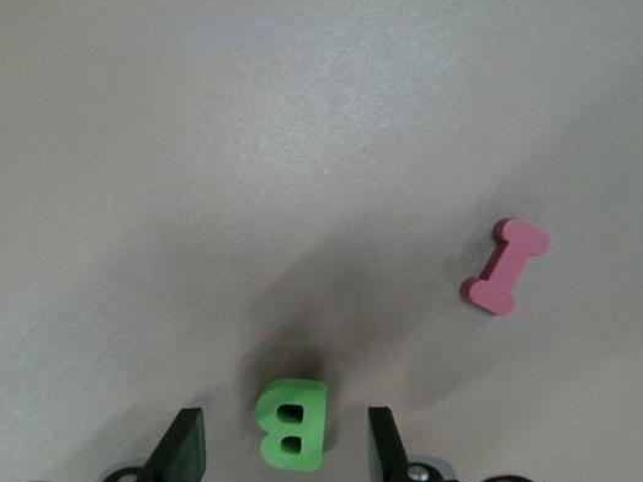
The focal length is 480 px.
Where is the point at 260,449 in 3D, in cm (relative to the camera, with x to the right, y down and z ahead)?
(-2.3, 7.7, 17.3)

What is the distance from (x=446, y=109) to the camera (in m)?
0.16

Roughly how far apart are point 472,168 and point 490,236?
2.4 cm

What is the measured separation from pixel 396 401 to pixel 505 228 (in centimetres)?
7.2

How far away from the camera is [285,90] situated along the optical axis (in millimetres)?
161

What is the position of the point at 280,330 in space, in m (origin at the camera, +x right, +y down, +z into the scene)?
(-0.015, 0.032, 0.169)

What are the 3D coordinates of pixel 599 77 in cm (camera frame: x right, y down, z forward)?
(9.4, -5.5, 16.2)

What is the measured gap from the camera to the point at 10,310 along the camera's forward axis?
16.7cm

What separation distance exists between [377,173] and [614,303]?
97 millimetres

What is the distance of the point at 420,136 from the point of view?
0.16 meters

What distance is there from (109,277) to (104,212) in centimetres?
2.3

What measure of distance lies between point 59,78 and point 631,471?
250 mm

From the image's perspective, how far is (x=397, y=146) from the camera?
0.16 metres

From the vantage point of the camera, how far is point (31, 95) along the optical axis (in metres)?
0.16

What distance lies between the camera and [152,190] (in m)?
0.16

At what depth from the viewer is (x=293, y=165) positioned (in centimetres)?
16.4

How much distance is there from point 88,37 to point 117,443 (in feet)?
0.47

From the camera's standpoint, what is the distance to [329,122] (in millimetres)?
163
